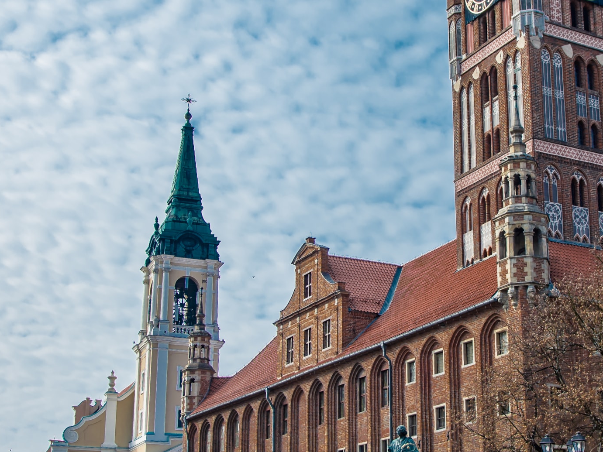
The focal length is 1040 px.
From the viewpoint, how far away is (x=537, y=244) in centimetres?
4302

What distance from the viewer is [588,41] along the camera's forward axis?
56.2 m

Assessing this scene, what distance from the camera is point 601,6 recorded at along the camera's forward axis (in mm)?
58025

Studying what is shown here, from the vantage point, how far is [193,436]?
74718 millimetres

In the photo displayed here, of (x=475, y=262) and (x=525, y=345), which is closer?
(x=525, y=345)

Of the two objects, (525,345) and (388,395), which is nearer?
(525,345)

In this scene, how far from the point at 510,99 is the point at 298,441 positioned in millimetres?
22276

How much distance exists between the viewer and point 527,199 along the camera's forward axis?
144 ft

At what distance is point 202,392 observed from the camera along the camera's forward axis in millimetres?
76614

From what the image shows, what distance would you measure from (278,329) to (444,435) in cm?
2019

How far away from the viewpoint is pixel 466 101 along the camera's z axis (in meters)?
59.2

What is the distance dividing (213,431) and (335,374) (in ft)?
59.2

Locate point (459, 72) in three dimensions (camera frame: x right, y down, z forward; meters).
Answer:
(9.17, -8.97, 60.10)

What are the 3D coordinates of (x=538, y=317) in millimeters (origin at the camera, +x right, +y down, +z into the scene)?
(9090, 3540, 39402)

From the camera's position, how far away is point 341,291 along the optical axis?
57244 millimetres

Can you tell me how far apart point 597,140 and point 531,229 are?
1422cm

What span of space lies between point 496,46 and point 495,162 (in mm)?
6857

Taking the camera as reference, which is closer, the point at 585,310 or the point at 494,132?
the point at 585,310

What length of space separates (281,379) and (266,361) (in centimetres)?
852

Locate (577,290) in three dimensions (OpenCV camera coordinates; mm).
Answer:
(8718, 2058, 32337)

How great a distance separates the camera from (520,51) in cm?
5444
